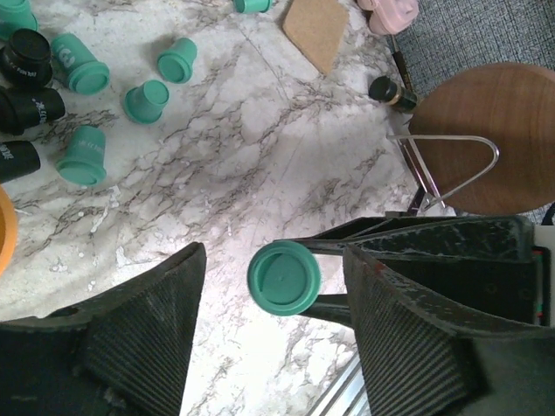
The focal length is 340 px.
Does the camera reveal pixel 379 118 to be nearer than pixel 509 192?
No

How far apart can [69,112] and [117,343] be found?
11.57 inches

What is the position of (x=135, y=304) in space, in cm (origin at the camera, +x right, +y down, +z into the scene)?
(-3.4, 2.3, 8.2)

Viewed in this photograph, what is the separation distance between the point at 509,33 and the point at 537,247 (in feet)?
2.06

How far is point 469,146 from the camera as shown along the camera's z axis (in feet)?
1.76

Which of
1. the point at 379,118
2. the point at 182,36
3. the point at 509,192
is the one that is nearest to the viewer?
the point at 182,36

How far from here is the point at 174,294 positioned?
4.14 inches

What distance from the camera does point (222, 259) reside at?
14.33 inches

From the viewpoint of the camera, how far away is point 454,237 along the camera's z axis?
167 millimetres

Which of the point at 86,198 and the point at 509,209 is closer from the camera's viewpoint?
the point at 86,198

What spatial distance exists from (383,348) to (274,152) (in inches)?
14.06

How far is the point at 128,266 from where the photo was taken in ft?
1.00

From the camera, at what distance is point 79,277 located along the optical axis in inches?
10.98

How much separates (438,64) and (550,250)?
2.148 ft

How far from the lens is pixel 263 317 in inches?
15.05

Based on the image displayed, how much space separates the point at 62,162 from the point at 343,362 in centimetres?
39.4

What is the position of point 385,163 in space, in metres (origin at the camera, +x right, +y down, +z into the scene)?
(0.187, -0.076, 0.591)

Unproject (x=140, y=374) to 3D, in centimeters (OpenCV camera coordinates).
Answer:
(-3.2, 3.9, 8.0)

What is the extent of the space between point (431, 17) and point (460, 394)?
0.79 m

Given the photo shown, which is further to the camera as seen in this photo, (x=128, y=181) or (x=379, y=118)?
(x=379, y=118)

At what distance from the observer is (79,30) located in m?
0.31

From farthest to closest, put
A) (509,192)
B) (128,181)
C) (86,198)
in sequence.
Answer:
(509,192) → (128,181) → (86,198)

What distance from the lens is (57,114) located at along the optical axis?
0.27 m
